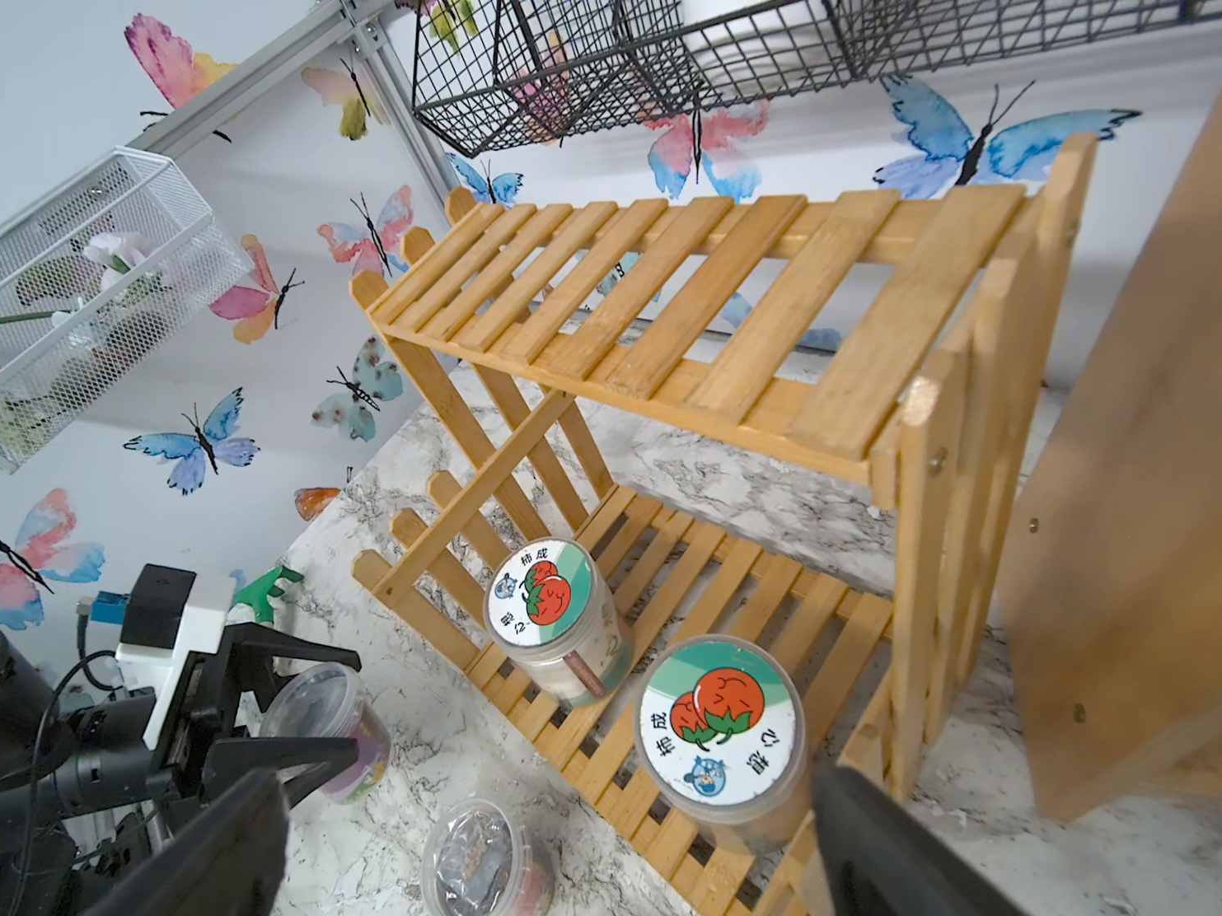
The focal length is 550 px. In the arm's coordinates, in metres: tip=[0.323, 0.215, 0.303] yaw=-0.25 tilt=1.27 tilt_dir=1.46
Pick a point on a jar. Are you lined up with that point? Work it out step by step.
Jar: at (551, 615)
Where the gripper would land if it went straight down: below the image
Gap right in the image: about -0.074 m
Gap up in the image: about 0.166 m
Image right, in the arm's axes = (cos(yaw), sin(yaw)) = (cos(-0.25), sin(-0.25)) = (0.969, -0.247)
Image up, in the arm's axes = (-sin(yaw), cos(yaw)) = (0.247, 0.969)
Move = gap right * image right + gap up * image up = -0.074 * (0.969, -0.247) + 0.166 * (0.247, 0.969) = (-0.031, 0.179) m
Target = tip + move = (0.323, 0.215) + (-0.031, 0.179) = (0.292, 0.394) m
Distance to move = sqrt((-0.031)^2 + 0.179^2) = 0.182 m
Lined up (within 0.02 m)? 0.182 >= 0.02, so no
